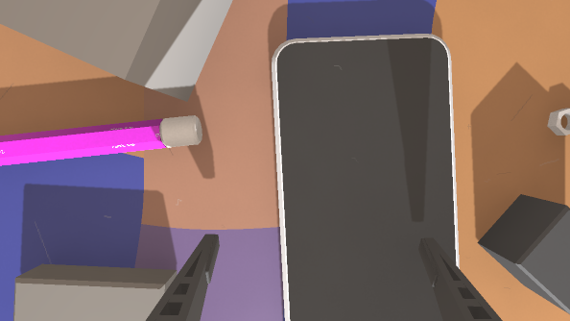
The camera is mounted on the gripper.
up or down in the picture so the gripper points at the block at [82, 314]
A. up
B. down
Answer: B
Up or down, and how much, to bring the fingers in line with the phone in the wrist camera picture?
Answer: 0.8 centimetres up
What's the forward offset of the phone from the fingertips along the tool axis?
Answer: 1.1 centimetres
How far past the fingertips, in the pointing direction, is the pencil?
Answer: 1.9 centimetres
